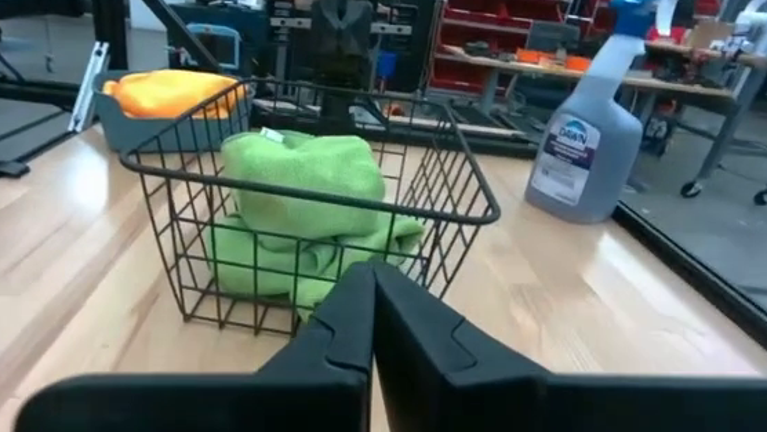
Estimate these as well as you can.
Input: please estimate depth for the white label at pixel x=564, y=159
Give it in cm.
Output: I'd estimate 51.8 cm.
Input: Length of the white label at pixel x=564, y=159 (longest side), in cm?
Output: Roughly 9.3 cm at its longest.
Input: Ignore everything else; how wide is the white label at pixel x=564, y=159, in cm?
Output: The white label at pixel x=564, y=159: about 5.8 cm.
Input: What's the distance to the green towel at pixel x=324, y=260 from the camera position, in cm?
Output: Approximately 32.5 cm.
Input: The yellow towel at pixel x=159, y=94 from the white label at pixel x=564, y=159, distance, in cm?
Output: Just about 50.1 cm.
